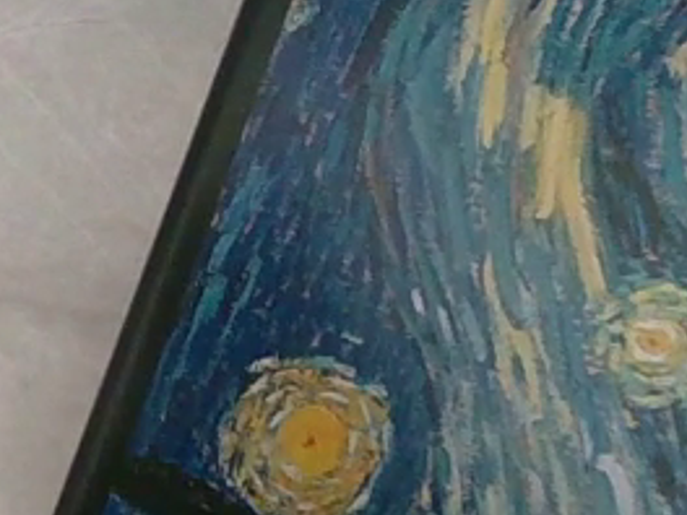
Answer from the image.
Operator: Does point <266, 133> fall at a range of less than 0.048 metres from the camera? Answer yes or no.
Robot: no
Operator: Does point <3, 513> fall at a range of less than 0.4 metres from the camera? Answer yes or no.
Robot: yes
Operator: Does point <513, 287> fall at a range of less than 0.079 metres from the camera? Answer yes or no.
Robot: no
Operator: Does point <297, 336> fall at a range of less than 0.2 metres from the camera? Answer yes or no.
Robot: yes
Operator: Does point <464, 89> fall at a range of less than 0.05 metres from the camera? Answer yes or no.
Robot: no
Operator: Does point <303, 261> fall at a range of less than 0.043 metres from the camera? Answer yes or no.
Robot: no
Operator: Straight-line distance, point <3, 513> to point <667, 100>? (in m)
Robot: 0.134
